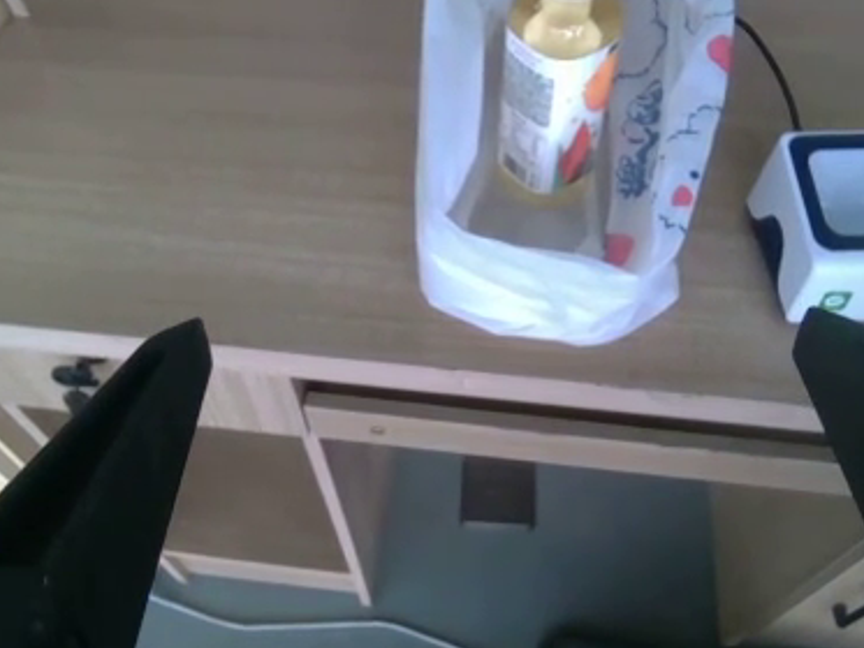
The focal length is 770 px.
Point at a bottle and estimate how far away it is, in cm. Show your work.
Location: (564, 21)
Opposite edges: (502, 67), (613, 78)
Apparent size = √((613 − 502)² + (78 − 67)²) = 112 px
Actual size ≈ 6.5 cm
Depth = focal length × actual size ÷ apparent size = 770 × 6.5 ÷ 112 = 44.7 cm
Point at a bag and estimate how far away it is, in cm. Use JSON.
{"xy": [533, 292], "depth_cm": 40.3}
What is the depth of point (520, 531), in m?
1.114
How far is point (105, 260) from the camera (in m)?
0.499
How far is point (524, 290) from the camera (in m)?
0.403
